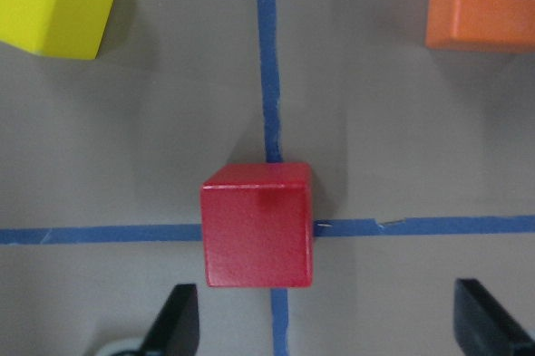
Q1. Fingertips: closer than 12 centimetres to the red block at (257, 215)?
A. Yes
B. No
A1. A

